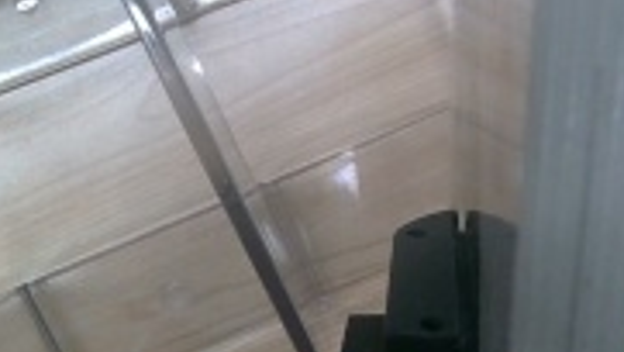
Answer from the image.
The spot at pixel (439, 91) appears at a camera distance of 251 mm.
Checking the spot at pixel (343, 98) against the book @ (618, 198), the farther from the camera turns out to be the spot at pixel (343, 98).
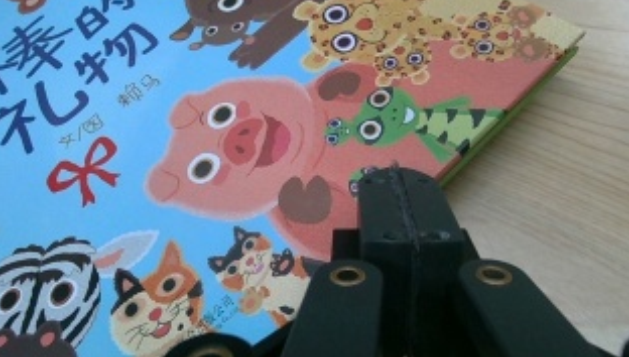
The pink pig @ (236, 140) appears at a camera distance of 132 mm.
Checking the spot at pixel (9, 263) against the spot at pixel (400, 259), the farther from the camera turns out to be the spot at pixel (9, 263).
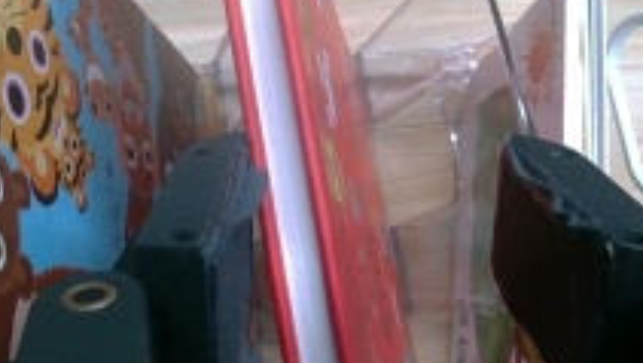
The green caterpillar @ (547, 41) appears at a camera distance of 272 mm.
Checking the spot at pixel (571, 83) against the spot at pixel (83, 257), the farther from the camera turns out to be the spot at pixel (571, 83).
